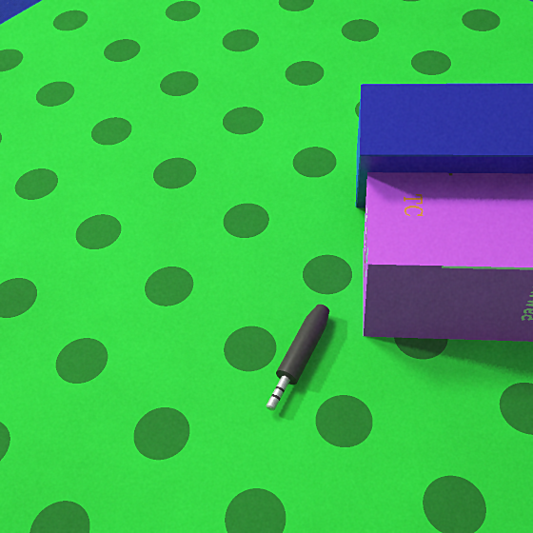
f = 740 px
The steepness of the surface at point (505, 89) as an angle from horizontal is 27°.
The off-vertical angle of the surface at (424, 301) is 0°.
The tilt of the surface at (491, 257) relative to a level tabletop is 0°.
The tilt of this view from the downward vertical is 38°.
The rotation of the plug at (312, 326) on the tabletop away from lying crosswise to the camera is 64°.
